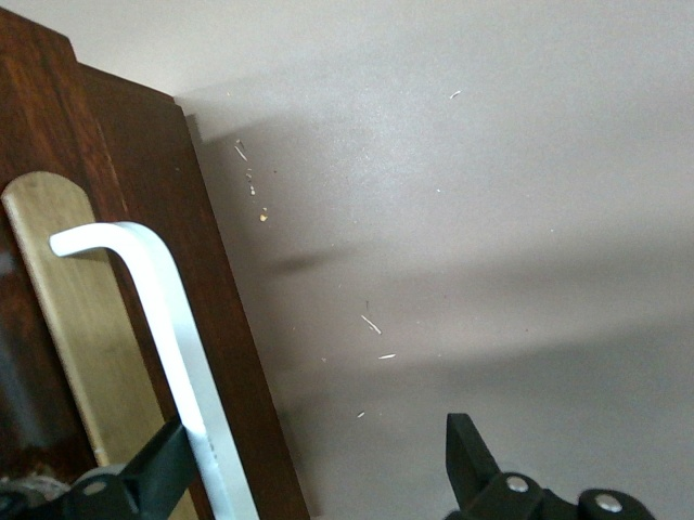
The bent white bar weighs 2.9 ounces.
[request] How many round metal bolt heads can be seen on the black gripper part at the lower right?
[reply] Two round metal bolt heads can be seen there.
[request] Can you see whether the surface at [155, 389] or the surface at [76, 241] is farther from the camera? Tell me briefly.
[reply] Looks like the surface at [155, 389].
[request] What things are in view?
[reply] Dark brown wood, a tan strip with a rounded end, a bent white bar, small scraps on a grey surface, black gripper parts
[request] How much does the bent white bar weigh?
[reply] 2.9 ounces
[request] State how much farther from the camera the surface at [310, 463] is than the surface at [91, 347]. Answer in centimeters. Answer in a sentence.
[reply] That's about 15.9 cm.
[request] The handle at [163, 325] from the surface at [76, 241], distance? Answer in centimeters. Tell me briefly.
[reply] Around 4.1 cm.
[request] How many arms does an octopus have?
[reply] Eight arms
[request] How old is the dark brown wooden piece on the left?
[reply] I can't tell its age from the photo.
